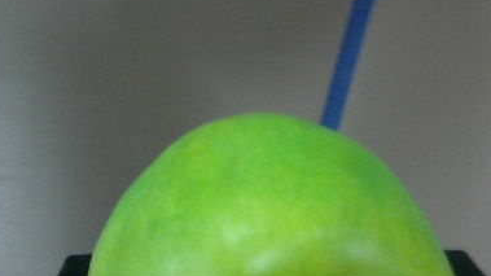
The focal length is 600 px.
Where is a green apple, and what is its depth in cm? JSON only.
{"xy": [266, 244], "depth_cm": 13.9}
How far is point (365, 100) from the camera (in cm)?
26.7
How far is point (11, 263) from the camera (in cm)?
26.6
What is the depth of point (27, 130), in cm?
25.0
